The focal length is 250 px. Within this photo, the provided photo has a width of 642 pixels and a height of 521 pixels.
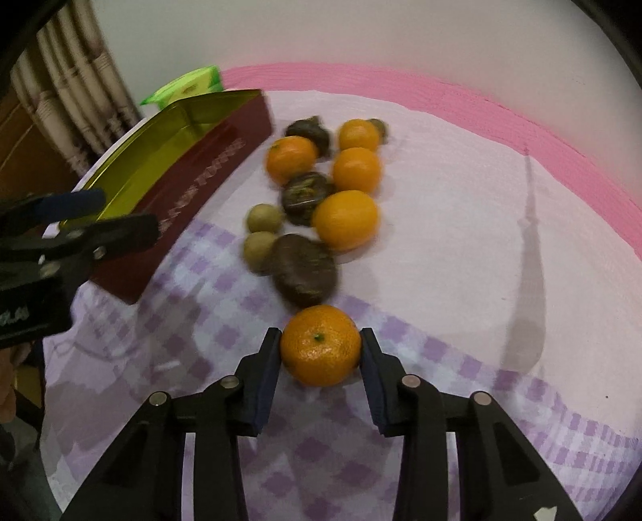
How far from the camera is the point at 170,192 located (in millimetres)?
155

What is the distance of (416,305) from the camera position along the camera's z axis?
135 millimetres

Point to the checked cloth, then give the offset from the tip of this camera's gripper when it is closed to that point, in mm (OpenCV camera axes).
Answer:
(462, 361), offset (79, 14, -13)

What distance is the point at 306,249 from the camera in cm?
13.0

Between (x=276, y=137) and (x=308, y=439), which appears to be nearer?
(x=308, y=439)

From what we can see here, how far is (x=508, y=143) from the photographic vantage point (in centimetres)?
20.0

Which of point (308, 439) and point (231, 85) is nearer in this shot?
point (308, 439)

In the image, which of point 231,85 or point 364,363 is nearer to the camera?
point 364,363

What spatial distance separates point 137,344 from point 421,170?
0.857ft

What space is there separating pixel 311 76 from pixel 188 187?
31.1 centimetres

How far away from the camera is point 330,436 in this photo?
10.7 cm

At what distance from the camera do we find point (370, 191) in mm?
163

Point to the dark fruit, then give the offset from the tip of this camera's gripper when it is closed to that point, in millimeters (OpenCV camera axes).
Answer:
(305,267), offset (-8, -38, -6)

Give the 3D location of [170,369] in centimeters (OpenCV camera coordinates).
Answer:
(-9.4, 6.2, 12.7)

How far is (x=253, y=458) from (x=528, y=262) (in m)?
0.221

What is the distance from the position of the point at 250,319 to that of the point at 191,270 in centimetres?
6.3

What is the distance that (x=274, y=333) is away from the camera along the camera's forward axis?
110 mm

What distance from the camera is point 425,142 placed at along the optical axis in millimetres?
203

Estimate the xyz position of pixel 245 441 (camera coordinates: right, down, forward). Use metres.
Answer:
(-0.041, 0.093, 0.108)
